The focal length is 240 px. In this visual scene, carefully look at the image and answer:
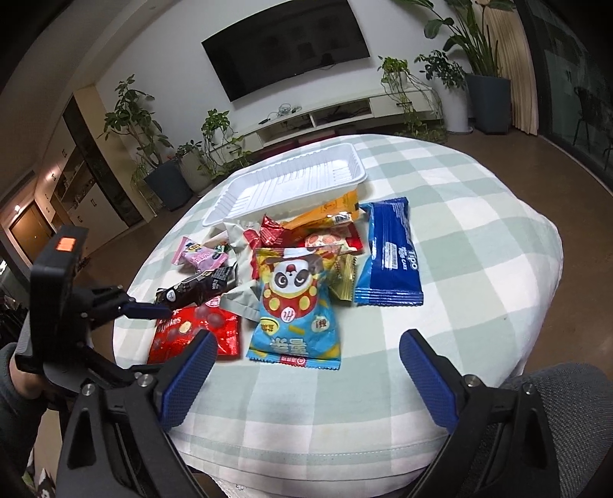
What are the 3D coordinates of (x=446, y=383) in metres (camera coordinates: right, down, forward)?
(0.049, 0.042, 0.065)

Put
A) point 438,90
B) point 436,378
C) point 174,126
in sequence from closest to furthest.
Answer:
point 436,378 < point 438,90 < point 174,126

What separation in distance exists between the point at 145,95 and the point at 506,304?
9.860 ft

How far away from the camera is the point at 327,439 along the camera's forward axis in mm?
120

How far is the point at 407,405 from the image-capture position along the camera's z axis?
0.394ft

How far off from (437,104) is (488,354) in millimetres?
1994

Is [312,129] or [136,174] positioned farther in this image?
[136,174]

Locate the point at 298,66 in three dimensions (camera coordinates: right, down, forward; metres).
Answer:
(-0.078, -1.689, 1.466)

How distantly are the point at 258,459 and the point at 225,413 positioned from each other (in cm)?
5.1

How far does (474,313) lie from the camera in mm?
144

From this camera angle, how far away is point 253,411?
0.152 meters

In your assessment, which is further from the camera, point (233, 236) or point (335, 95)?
point (335, 95)

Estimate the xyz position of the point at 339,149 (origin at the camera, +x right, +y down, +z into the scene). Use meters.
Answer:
(0.063, -0.230, 0.423)

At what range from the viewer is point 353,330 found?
0.588 ft

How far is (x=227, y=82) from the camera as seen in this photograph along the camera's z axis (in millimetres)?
1559

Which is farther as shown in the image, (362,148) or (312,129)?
(312,129)

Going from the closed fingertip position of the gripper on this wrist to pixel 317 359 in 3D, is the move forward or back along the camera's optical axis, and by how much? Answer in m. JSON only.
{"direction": "forward", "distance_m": 0.040}

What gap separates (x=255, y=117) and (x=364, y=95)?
1.008 m

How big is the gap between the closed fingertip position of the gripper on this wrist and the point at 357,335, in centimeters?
6.2

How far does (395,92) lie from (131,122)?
8.506 ft

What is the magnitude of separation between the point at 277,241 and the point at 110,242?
4.111 metres

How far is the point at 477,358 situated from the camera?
12.1cm

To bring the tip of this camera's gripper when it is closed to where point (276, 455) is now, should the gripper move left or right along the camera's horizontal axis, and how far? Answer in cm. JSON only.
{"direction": "left", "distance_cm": 2.2}

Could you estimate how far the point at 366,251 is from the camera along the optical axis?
0.234 meters

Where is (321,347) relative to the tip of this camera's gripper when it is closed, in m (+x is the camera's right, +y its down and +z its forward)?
(0.009, 0.023, 0.035)

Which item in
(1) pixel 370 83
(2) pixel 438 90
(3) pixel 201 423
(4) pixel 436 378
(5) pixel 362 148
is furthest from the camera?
(1) pixel 370 83

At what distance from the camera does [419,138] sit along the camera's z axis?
1426 mm
